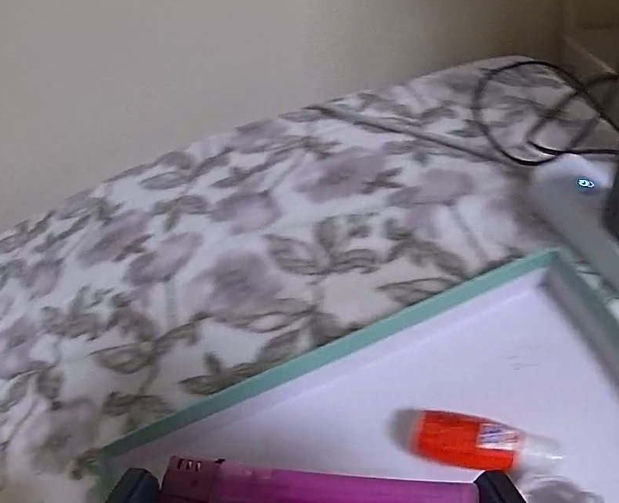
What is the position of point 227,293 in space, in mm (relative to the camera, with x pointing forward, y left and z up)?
(332, 57, -29)

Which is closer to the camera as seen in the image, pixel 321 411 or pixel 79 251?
pixel 321 411

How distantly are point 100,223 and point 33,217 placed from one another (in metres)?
0.133

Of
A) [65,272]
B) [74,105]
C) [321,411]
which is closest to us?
[321,411]

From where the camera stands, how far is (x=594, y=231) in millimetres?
261

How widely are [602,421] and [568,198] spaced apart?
0.144m

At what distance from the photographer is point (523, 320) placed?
259 millimetres

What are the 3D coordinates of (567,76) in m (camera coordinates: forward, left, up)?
(0.429, -0.264, 0.196)

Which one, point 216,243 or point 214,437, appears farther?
point 216,243

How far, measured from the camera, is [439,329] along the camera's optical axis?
26.5cm

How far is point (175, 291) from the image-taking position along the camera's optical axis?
347 mm

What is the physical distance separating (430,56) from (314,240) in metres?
0.294

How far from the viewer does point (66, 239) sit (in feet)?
1.457

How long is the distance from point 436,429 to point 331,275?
13.7 centimetres

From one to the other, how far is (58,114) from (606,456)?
557mm

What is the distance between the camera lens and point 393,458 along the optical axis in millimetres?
225

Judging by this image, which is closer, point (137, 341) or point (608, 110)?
point (137, 341)

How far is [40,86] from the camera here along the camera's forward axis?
0.431m

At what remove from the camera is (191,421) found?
249 mm

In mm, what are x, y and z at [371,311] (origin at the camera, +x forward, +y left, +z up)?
(292, -38, -37)

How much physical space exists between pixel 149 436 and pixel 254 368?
0.076m

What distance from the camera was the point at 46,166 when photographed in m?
0.486

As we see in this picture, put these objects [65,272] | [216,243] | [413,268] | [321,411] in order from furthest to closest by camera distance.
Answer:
[65,272] > [216,243] > [413,268] > [321,411]
